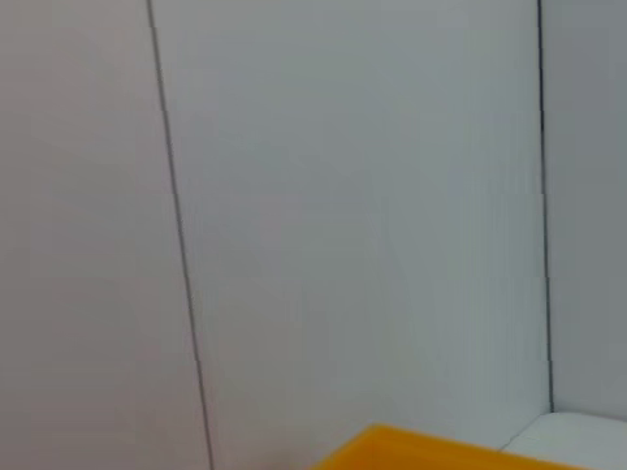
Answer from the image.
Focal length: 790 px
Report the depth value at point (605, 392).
69.5 cm.
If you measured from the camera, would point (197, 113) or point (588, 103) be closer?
Point (197, 113).
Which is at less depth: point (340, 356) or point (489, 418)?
Point (340, 356).
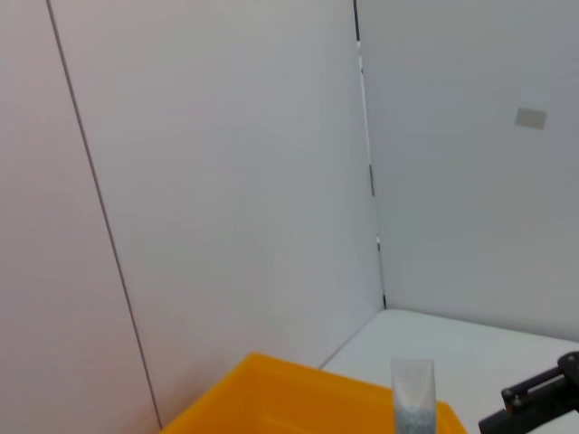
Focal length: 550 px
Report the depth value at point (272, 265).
58.9 cm.
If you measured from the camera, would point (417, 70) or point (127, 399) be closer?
Point (127, 399).
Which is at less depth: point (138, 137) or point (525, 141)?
Point (138, 137).
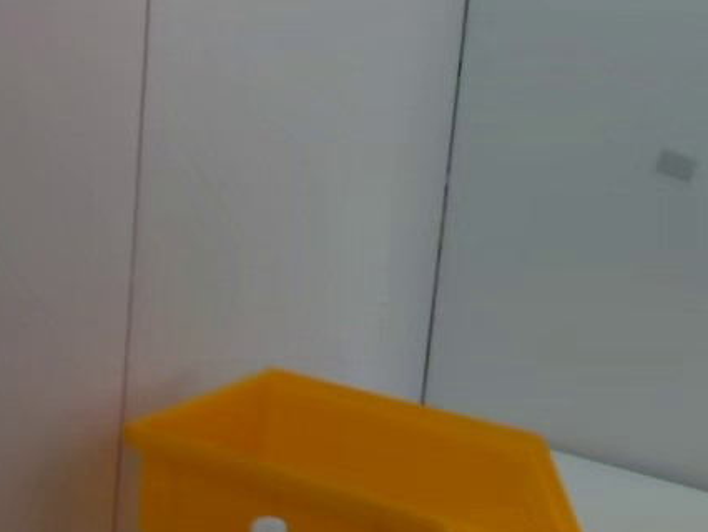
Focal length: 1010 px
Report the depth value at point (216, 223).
64.6 cm.
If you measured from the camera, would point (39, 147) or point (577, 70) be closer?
Point (39, 147).
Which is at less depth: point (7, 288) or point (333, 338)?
Point (7, 288).
